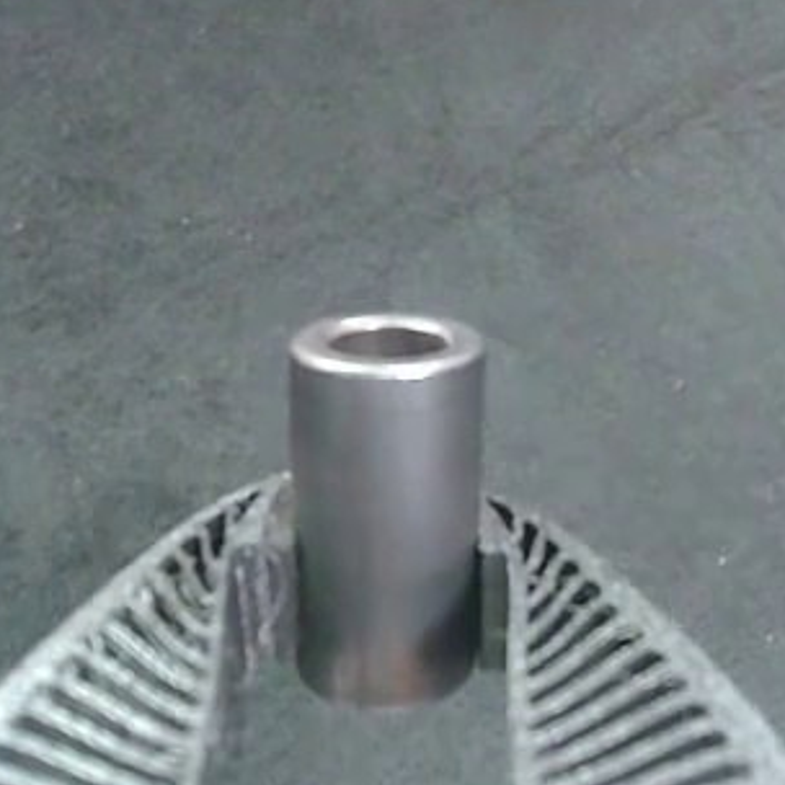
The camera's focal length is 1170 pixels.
Width-wise, the upright grey sleeve at (x=386, y=491) comes in at 1.8 cm.
The longest side of the upright grey sleeve at (x=386, y=491) is approximately 3.9 cm.
From the lens, the upright grey sleeve at (x=386, y=491) is about 11.0 cm away.
